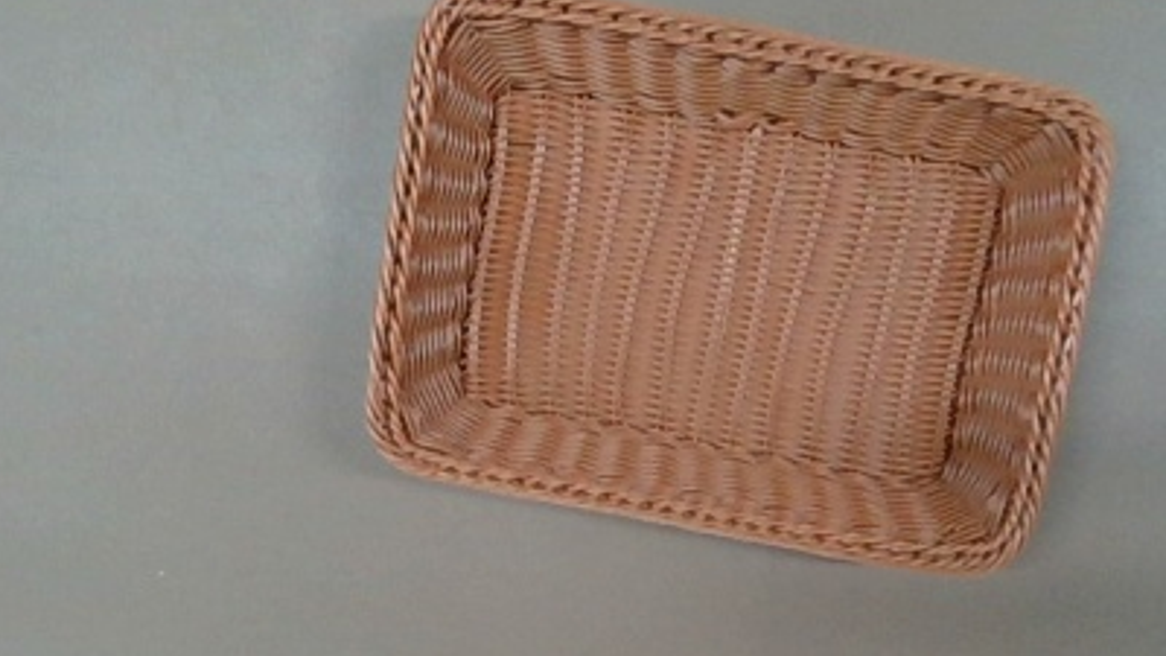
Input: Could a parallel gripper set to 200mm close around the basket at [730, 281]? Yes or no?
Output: No.
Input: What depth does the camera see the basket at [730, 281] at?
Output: Estimated at 619mm.
